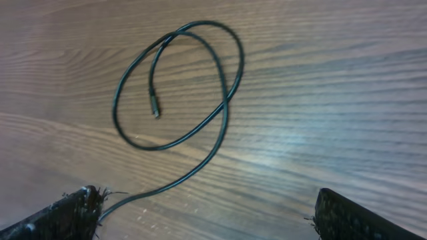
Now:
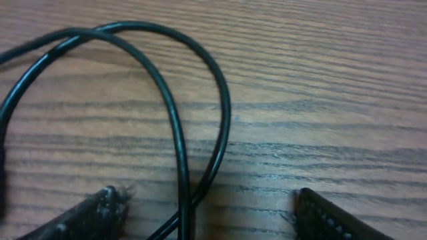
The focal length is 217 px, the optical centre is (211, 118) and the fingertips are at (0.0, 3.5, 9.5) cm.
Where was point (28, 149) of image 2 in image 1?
[162, 87]
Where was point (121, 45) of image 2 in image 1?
[192, 35]
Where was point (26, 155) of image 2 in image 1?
[162, 89]
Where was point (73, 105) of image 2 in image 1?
[175, 66]
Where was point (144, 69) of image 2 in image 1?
[203, 45]
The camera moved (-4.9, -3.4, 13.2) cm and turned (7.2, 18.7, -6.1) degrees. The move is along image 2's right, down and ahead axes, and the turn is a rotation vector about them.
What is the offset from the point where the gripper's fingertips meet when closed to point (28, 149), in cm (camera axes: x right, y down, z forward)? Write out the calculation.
Match in image 1: (162, 87)
Lens distortion: small
Corrected for the turn = (162, 87) rotated by (-7.2, -18.7, 6.1) degrees = (82, 103)
Parallax in x = 82 − 28 = 54 px
Pixels from centre = 82 − 211 = -129 px
Depth = (focal length × move right − pixels from centre × move ahead) / parallax = (217 × (-4.9) − (-129) × 13.2) / 54 = (-1063.3 − (-1702.8)) / 54 = 639.5 / 54 = 11.8 cm
Right of the camera ≈ -10.1 cm
Down from the camera ≈ 1.7 cm
Offset = (right, down, depth) − fingertips = (-10.1, 1.7, 11.8) − (0.0, 3.5, 9.5) = (-10.1, -1.8, 2.3) cm
Between the fingers? no
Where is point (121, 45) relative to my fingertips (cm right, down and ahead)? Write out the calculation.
Match in image 1: (192, 35)
Lens distortion: small, but the parallax is too slight for a reliable depth
Estimated depth ≈ 12.7 cm
Right of the camera = (x − centre x) × depth / focal length = (121 − 211) × 12.7 / 217 = -5.3 cm
Down from the camera = (y − centre y) × depth / focal length = (45 − 118) × 12.7 / 217 = -4.3 cm
Offset = (right, down, depth) − fingertips = (-5.3, -4.3, 12.7) − (0.0, 3.5, 9.5) = (-5.3, -7.8, 3.2) cm
Between the fingers? no
